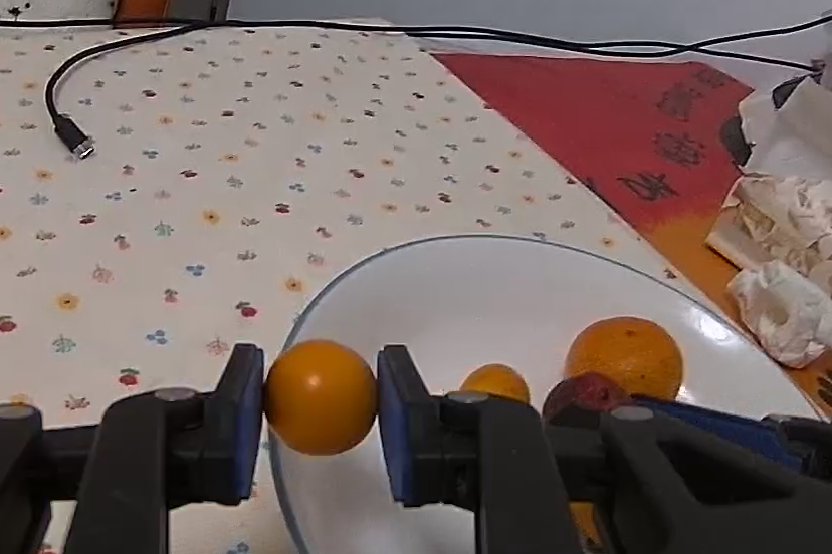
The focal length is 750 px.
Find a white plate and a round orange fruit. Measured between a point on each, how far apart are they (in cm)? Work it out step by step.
White plate: pixel (468, 302), depth ≈ 26.8 cm
Round orange fruit: pixel (318, 387), depth ≈ 13.5 cm
Difference in the image plane ≈ 5.4 cm
Depth difference = 26.8 - 13.5 = 13.3 cm
Total distance = sqrt(difference in the image plane^2 + depth difference^2) = sqrt(5.4^2 + 13.3^2) = 14.4 cm
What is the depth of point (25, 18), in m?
0.67
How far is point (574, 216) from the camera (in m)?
0.39
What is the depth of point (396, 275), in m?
0.25
